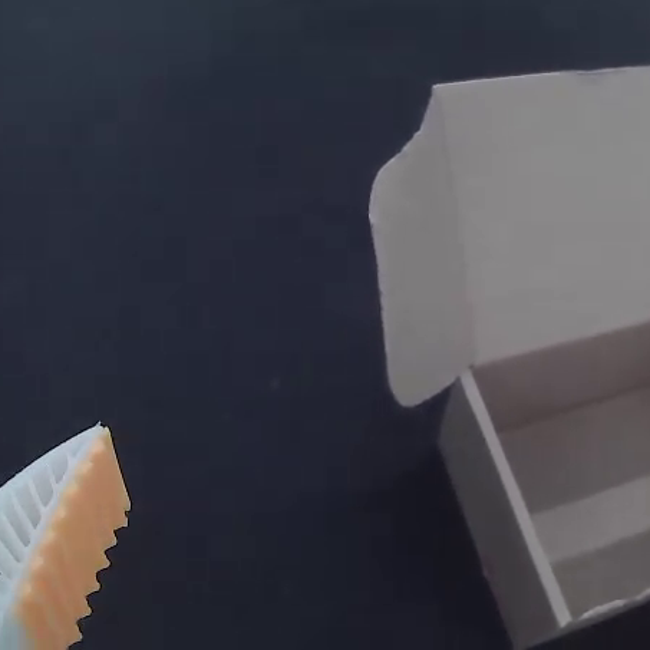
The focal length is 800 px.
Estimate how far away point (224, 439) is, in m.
0.420
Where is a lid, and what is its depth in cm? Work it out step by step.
Location: (557, 208)
Opposite edges: (600, 71), (628, 324)
Size in pixels = sqrt((628 - 600)**2 + (324 - 71)**2) = 255 px
True size ~ 12.2 cm
Distance = focal length * true size / size in pixels = 800 * 12.2 / 255 = 38.3 cm
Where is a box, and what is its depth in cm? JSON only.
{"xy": [583, 230], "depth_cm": 35.9}
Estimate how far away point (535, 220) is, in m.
0.352
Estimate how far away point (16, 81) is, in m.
0.560
